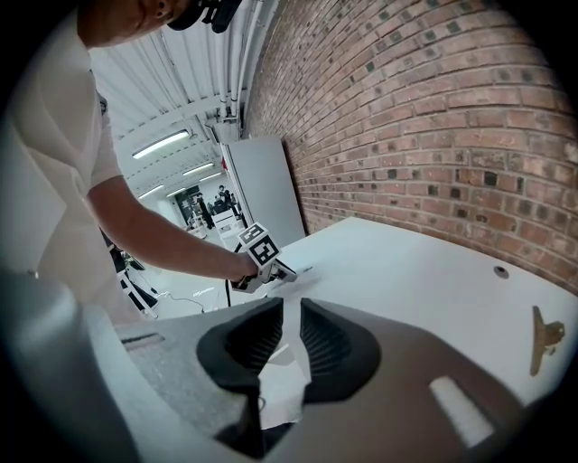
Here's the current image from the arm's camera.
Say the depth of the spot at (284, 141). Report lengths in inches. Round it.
Somewhere near 49 inches.
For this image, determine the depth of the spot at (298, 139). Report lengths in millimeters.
Approximately 1031 millimeters.
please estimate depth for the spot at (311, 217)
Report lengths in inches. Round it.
Maybe 54 inches.
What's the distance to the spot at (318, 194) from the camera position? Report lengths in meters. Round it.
Estimated at 1.10 meters.
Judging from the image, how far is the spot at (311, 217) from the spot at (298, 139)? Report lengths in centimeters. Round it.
My estimate is 74 centimeters.
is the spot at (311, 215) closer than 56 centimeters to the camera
no
